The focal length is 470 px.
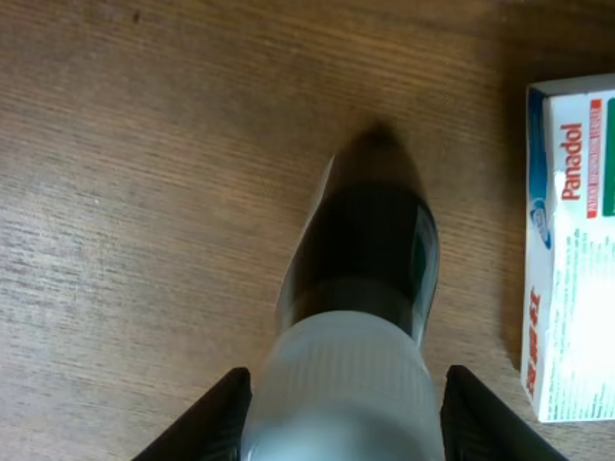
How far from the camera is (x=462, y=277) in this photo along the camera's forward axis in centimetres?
17.2

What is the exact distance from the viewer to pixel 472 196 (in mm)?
160

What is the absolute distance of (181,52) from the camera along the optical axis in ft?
0.510

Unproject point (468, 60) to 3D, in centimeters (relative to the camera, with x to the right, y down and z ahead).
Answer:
(5.1, -5.4, 14.3)

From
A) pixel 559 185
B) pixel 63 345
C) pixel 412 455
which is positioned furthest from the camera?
pixel 63 345

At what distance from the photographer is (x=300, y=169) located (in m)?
0.165

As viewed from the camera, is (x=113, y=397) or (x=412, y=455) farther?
(x=113, y=397)

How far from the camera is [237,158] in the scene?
167 millimetres

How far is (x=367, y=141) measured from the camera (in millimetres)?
157

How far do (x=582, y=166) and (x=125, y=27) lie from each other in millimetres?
147

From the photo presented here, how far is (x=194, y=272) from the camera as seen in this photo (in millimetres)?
188

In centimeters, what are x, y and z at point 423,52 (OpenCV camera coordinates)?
(3.7, -5.7, 14.4)

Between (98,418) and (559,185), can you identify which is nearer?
(559,185)

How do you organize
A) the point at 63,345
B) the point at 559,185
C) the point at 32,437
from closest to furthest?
the point at 559,185 < the point at 63,345 < the point at 32,437

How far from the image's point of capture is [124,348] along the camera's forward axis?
0.209m

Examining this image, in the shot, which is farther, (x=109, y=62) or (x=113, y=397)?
(x=113, y=397)

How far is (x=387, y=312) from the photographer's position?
0.259 ft

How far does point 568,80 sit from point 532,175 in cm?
3.0

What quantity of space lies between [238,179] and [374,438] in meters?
0.122

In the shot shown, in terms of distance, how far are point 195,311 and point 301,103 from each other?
0.314ft

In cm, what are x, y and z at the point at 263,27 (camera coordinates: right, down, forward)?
(-1.4, -6.4, 14.9)

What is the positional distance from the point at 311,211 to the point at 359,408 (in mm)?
111
